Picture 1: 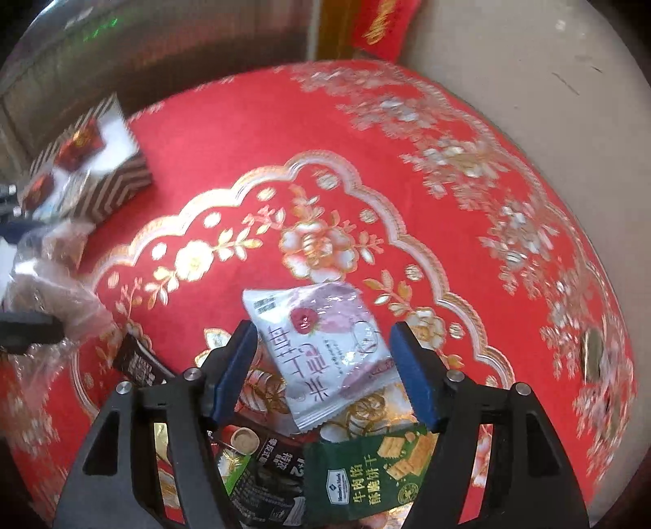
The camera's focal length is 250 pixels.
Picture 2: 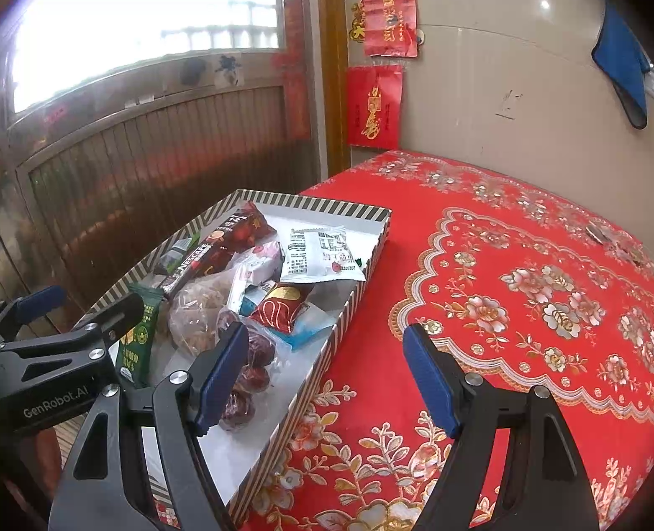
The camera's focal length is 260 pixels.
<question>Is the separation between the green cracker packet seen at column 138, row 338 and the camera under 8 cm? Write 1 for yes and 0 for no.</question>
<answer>0</answer>
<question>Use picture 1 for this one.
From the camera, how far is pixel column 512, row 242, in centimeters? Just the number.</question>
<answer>18.8</answer>
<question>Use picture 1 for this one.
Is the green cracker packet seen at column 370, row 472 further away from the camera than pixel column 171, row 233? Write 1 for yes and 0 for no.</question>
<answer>0</answer>
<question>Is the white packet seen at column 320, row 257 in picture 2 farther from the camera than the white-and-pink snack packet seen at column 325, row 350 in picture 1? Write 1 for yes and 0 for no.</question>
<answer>1</answer>
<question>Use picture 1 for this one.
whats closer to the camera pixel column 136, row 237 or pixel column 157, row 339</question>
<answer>pixel column 157, row 339</answer>
